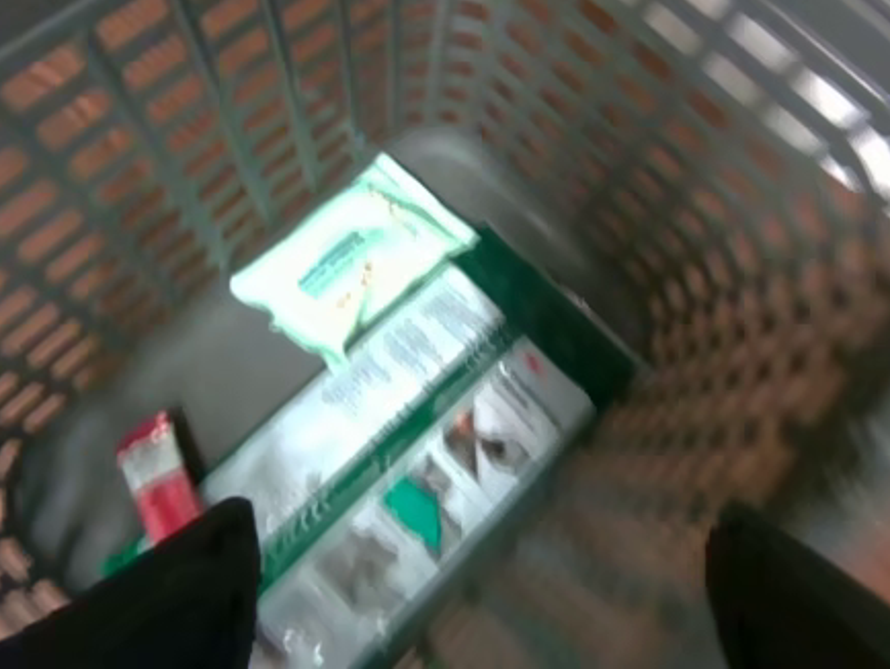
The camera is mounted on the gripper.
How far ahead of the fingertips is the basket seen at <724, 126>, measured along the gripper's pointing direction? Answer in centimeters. 24.5
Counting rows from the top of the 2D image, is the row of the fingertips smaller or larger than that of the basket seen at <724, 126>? larger
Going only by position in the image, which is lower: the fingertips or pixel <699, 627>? pixel <699, 627>
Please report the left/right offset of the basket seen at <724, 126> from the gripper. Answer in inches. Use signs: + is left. -4.4
